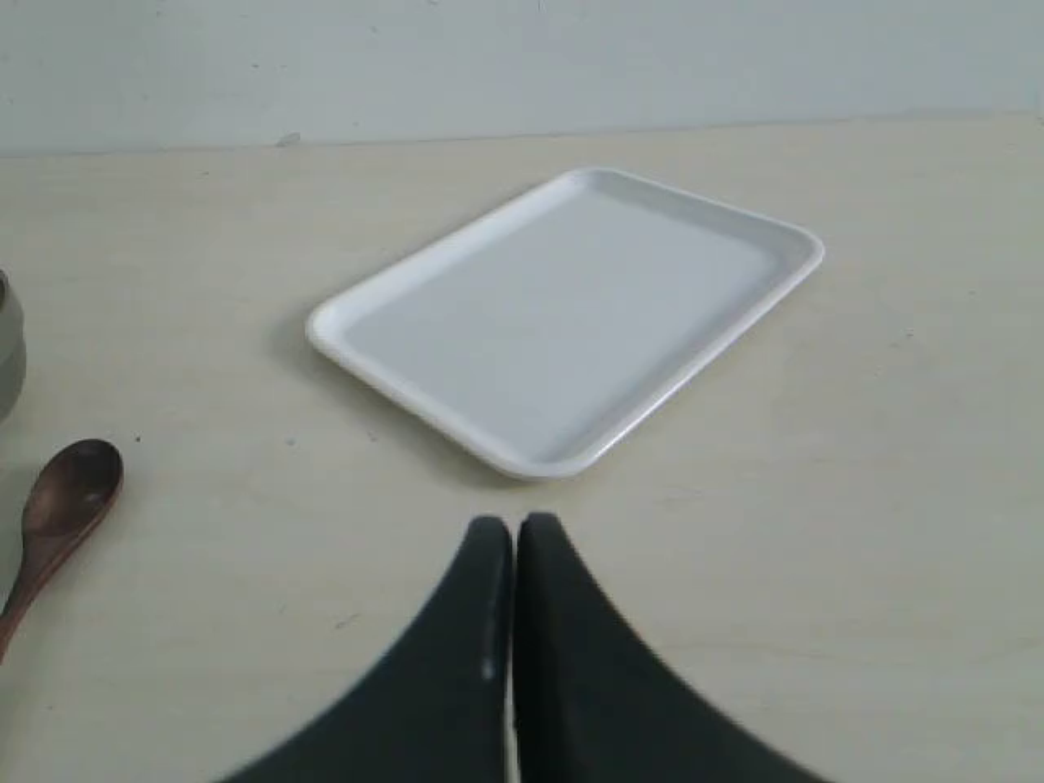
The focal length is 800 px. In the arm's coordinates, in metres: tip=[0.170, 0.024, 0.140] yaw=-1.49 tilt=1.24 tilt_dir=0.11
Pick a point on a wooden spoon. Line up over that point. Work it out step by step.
Wooden spoon: pixel (61, 514)
Going straight down, the gripper lands: below the picture
Offset right in the picture ≈ -0.203 m
Offset up in the picture ≈ 0.149 m
Picture right, in the arm's axes = (cos(yaw), sin(yaw)) = (cos(-1.49), sin(-1.49)) = (0.081, -0.997)
Picture up, in the arm's axes = (-sin(yaw), cos(yaw)) = (0.997, 0.081)
Move = offset right × picture right + offset up × picture up = -0.203 × (0.081, -0.997) + 0.149 × (0.997, 0.081) = (0.132, 0.214) m
Goal = tip + move = (0.170, 0.024) + (0.132, 0.214) = (0.302, 0.238) m
Distance to move = √(0.132² + 0.214²) = 0.251 m
Lined up before moving (within 0.02 m)? 0.251 ≥ 0.02, so no
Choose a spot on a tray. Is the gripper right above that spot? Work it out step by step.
Tray: pixel (563, 318)
Going straight down, the gripper lands: below the picture
Offset right in the picture ≈ 0.013 m
Offset up in the picture ≈ 0.282 m
Picture right, in the arm's axes = (cos(yaw), sin(yaw)) = (cos(-1.49), sin(-1.49)) = (0.081, -0.997)
Picture up, in the arm's axes = (-sin(yaw), cos(yaw)) = (0.997, 0.081)
Move = offset right × picture right + offset up × picture up = 0.013 × (0.081, -0.997) + 0.282 × (0.997, 0.081) = (0.282, 0.010) m
Goal = tip + move = (0.170, 0.024) + (0.282, 0.010) = (0.452, 0.034) m
Distance to move = √(0.282² + 0.010²) = 0.282 m
Lined up (within 0.02 m)? 0.282 ≥ 0.02, so no
